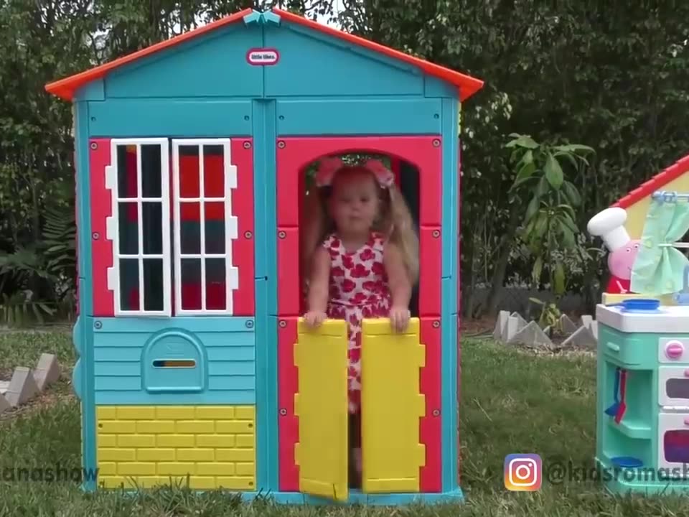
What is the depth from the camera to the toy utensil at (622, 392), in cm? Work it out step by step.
Edges: (625, 370), (619, 423)
True size across the view ≈ 22.6 cm
Size in pixels = √((625 - 619)² + (423 - 370)²) = 53 px
Focal length ≈ 810 px
Distance from the camera = focal length · true size / size in pixels = 810 · 22.6 / 53 = 345.4 cm
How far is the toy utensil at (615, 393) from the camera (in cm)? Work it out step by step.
Edges: (621, 369), (609, 416)
True size across the view ≈ 20.5 cm
Size in pixels = √((621 - 609)² + (416 - 369)²) = 49 px
Distance from the camera = focal length · true size / size in pixels = 810 · 20.5 / 49 = 338.9 cm
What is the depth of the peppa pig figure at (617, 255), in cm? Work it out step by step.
Edges: (603, 209), (629, 291)
True size across the view ≈ 36.6 cm
Size in pixels = √((629 - 603)² + (291 - 209)²) = 86 px
Distance from the camera = focal length · true size / size in pixels = 810 · 36.6 / 86 = 344.7 cm
